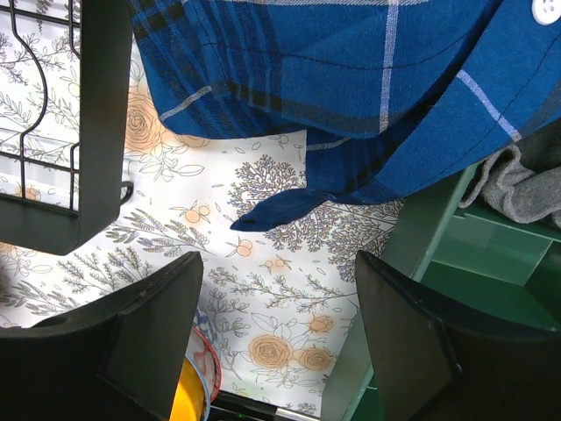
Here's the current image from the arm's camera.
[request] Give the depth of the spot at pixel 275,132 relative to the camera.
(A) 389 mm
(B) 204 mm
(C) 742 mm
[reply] (B)
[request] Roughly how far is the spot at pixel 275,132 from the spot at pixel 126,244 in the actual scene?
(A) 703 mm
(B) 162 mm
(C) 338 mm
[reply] (B)
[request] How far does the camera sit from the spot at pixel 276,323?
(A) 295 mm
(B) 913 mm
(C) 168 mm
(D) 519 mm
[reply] (A)
